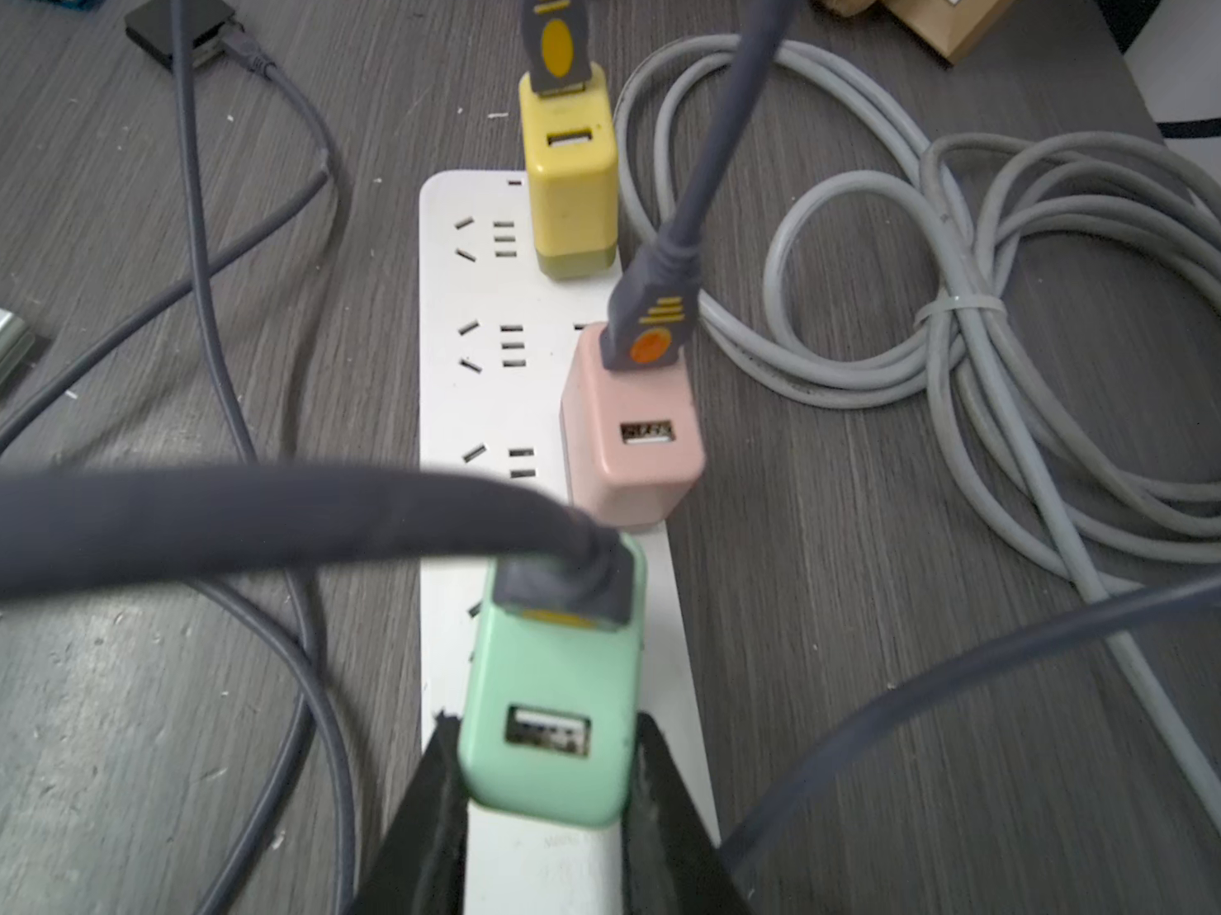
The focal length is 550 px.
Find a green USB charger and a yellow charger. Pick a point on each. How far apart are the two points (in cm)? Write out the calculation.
Green USB charger: pixel (579, 765), depth: about 7.5 cm
Yellow charger: pixel (569, 133), depth: about 15.8 cm
Difference across the image: about 12.0 cm
Depth difference = 15.8 - 7.5 = 8.3 cm
Distance = sqrt(difference across the image^2 + depth difference^2) = sqrt(12.0^2 + 8.3^2) = 14.6 cm
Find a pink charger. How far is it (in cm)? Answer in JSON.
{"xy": [629, 417], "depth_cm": 13.3}
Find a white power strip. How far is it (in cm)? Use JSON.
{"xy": [503, 318], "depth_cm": 19.2}
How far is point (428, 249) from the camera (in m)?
0.202
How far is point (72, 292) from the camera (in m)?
0.206
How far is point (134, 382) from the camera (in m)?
0.194
